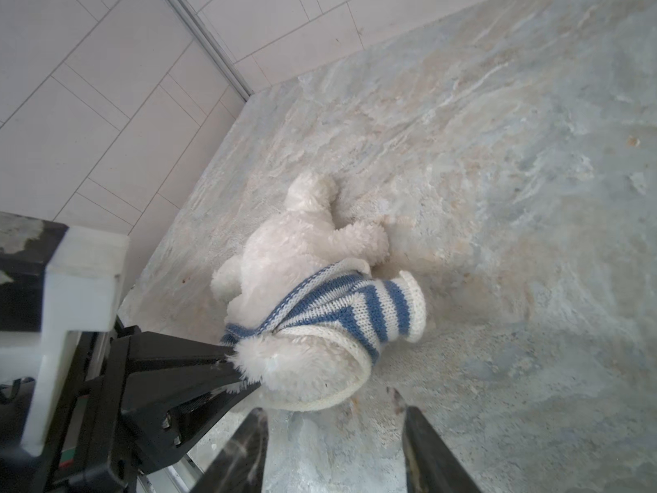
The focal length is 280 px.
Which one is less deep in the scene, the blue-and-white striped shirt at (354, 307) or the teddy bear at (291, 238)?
The blue-and-white striped shirt
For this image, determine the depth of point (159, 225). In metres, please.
Roughly 0.719 metres
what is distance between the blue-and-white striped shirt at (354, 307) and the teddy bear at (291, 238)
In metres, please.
Roughly 0.114 metres
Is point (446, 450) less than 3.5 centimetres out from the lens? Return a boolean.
False
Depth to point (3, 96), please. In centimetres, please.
Roughly 52.4 centimetres
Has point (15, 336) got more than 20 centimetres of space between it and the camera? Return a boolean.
False
